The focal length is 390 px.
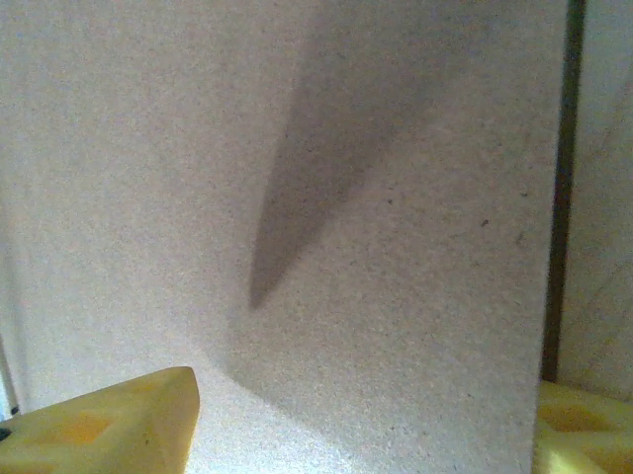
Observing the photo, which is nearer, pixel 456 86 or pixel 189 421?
pixel 456 86

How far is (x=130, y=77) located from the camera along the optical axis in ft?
0.40

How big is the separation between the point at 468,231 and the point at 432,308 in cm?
1.6

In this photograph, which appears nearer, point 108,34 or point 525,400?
point 525,400

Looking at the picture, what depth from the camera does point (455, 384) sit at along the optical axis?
7.3 centimetres

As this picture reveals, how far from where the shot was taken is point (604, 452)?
57mm

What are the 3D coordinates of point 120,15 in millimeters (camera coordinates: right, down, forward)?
(-64, -71, 122)

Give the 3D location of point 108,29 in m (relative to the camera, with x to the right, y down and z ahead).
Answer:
(-0.071, -0.069, 0.127)

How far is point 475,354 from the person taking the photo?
70 millimetres

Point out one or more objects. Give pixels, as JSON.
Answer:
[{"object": "board", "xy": [297, 197]}]

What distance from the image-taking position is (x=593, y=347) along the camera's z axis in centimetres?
7.0

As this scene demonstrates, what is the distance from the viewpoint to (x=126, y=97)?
0.411ft

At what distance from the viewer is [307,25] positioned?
3.14 inches

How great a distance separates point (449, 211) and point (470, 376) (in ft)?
0.10

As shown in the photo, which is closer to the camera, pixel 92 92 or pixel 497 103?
pixel 497 103

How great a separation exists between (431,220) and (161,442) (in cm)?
6.7

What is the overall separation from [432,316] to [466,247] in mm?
15

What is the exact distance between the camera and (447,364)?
7.4 centimetres
